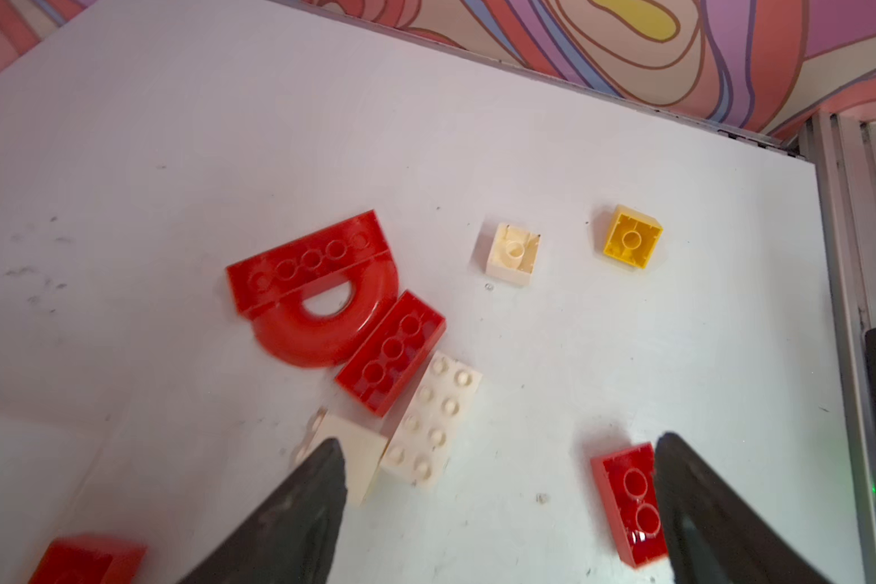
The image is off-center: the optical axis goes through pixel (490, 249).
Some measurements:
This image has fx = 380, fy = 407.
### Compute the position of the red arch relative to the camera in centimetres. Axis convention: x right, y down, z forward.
[-11.3, 5.1, 23.5]

